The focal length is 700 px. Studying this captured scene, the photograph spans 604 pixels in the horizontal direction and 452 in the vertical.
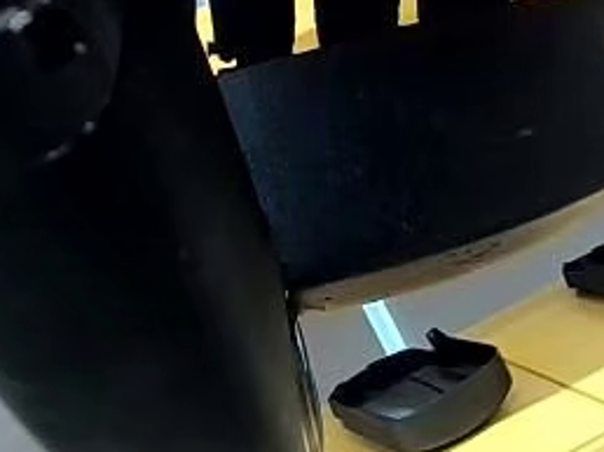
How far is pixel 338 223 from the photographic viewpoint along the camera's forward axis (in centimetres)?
9.7

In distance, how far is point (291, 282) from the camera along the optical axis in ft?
0.323

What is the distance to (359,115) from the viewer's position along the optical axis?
0.305ft

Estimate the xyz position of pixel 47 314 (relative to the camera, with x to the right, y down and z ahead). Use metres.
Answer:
(-0.024, 0.008, 0.067)

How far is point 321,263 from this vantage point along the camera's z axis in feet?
0.323

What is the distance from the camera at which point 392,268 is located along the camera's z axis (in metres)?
0.099

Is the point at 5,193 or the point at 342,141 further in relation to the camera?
the point at 342,141

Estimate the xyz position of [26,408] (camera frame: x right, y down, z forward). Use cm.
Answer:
(-3.0, 1.9, 7.7)

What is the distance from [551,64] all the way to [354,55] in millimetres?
26

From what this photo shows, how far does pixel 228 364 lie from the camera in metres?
0.086

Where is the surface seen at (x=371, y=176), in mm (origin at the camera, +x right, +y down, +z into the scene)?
(9, -7, 95)

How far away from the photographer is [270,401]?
0.095 meters

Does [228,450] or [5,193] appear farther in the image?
[228,450]

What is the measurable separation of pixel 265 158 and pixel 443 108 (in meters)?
0.025

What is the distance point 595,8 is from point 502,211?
1.22 inches

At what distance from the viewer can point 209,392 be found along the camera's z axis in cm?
8.6

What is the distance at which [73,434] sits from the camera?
80 millimetres

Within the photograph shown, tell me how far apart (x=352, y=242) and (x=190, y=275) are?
0.097 feet
